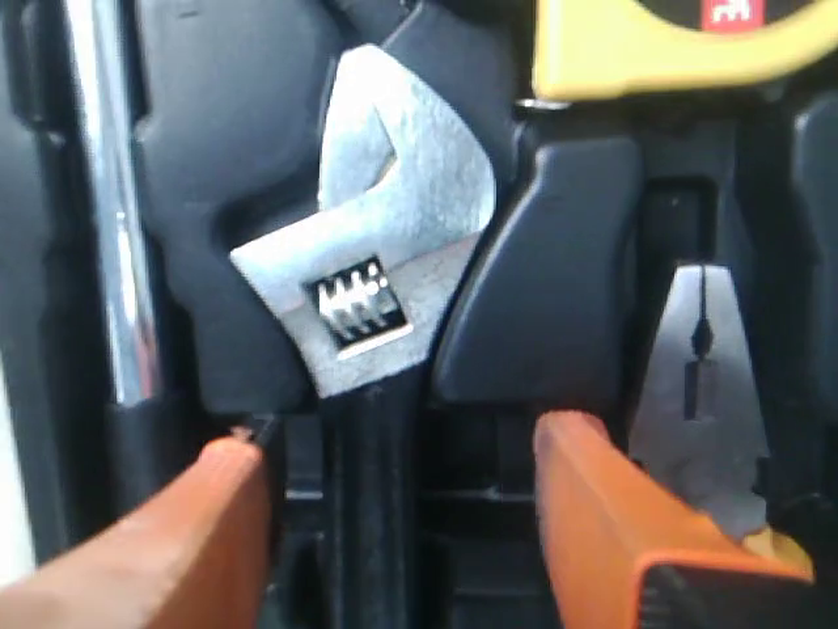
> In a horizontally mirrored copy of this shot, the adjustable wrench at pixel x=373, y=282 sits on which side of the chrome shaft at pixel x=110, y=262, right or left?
left
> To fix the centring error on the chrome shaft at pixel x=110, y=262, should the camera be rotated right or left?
left
